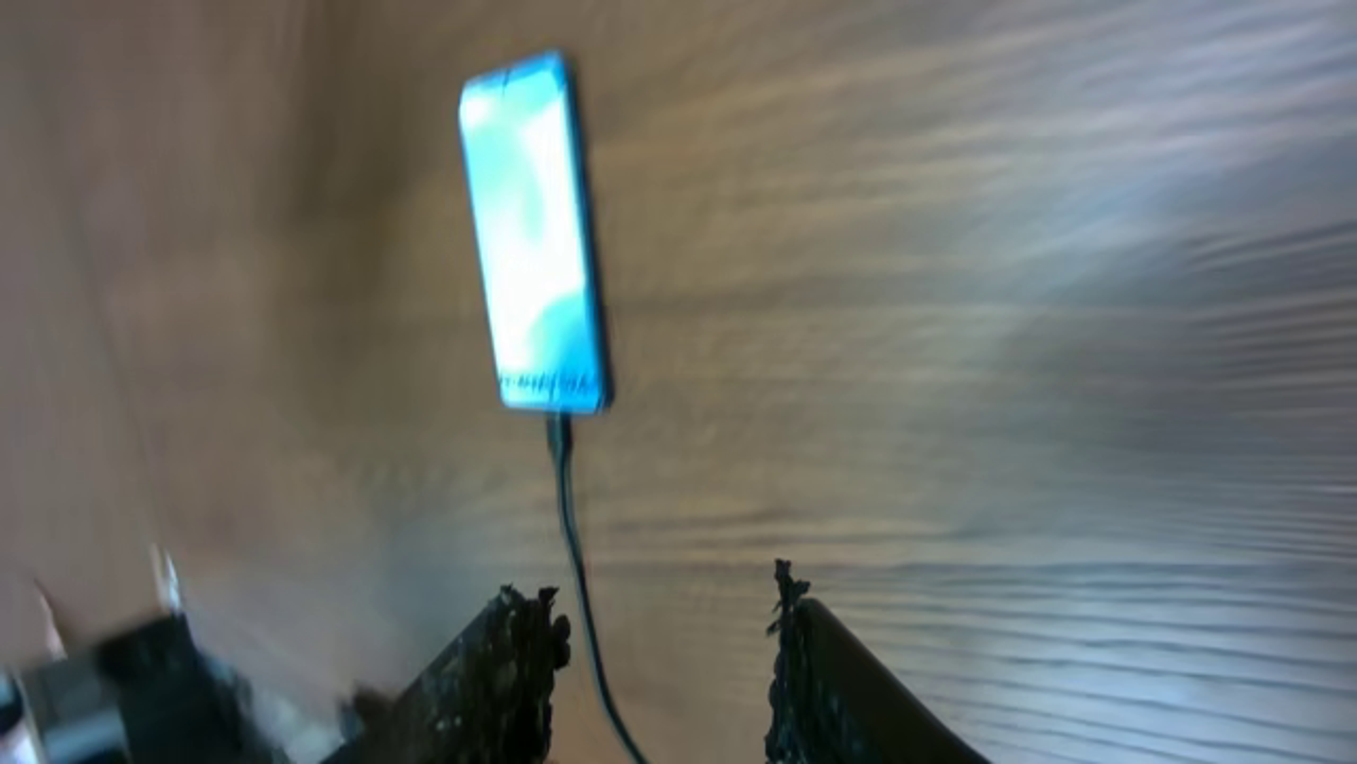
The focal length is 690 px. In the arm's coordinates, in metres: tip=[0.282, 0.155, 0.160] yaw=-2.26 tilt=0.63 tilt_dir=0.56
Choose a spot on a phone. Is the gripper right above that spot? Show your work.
Phone: at (516, 113)
Where the gripper would land: (963, 384)
Gap right in the picture: about -0.203 m
Gap up in the picture: about 0.100 m
Picture right, in the arm's axes = (cos(yaw), sin(yaw)) = (cos(-2.26), sin(-2.26)) = (-0.636, -0.772)
Picture up, in the arm's axes = (-sin(yaw), cos(yaw)) = (0.772, -0.636)
Move = gap right * picture right + gap up * picture up = -0.203 * (-0.636, -0.772) + 0.100 * (0.772, -0.636) = (0.206, 0.093) m
New position = tip + move = (0.282, 0.155) + (0.206, 0.093) = (0.488, 0.248) m
Distance to move = sqrt(0.206^2 + 0.093^2) = 0.226 m
Lined up (within 0.02 m)? 0.226 >= 0.02, so no
